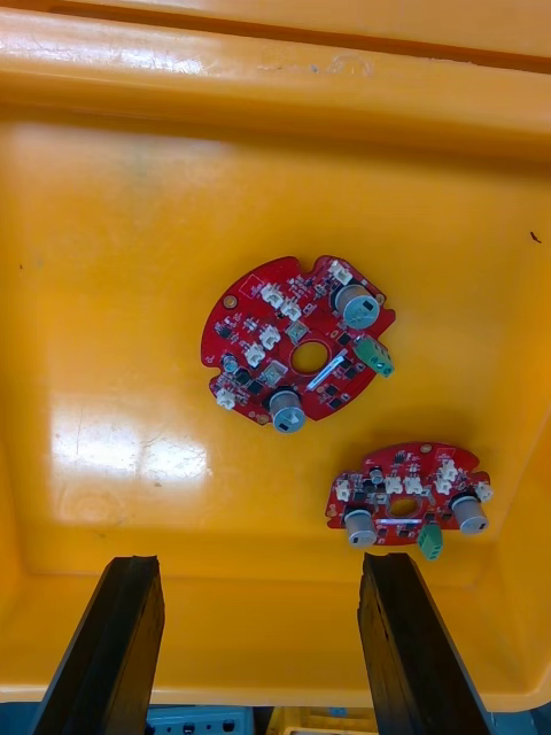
Measured from the camera, the farther of the point at (x=52, y=317) and the point at (x=445, y=41) is the point at (x=52, y=317).
By my estimate, the bin at pixel (x=115, y=288) is 21.2 centimetres from the camera.
The real-world distance between the bin at pixel (x=115, y=288) and the point at (x=462, y=527) is approximately 22.5 centimetres.
When the point at (x=462, y=527) and the point at (x=238, y=224) are compared by camera distance, the farther is the point at (x=462, y=527).
The distance of the point at (x=246, y=37) from the point at (x=238, y=224) is about 8.5 centimetres.
In this image, the depth of the point at (x=225, y=38) is roughly 12.0 centimetres.
